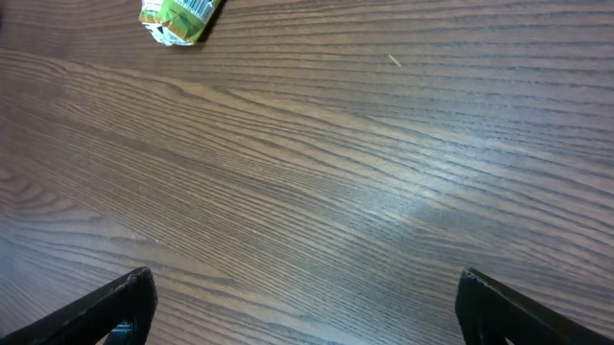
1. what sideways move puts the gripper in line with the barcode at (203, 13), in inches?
3.8 inches left.
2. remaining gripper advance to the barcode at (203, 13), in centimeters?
Around 25.8 centimeters.
